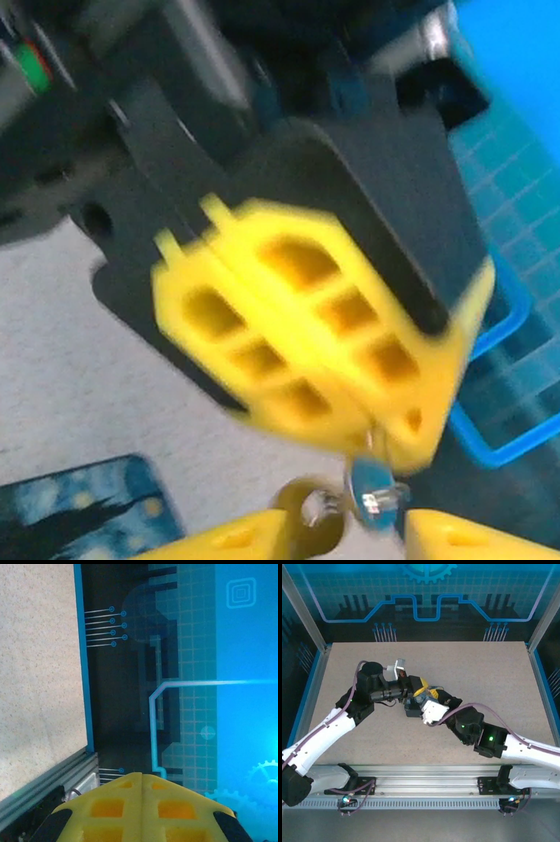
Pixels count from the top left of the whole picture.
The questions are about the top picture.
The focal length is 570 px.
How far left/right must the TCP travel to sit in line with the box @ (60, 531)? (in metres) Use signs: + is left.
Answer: 0.16
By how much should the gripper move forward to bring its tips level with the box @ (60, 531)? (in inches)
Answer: 7
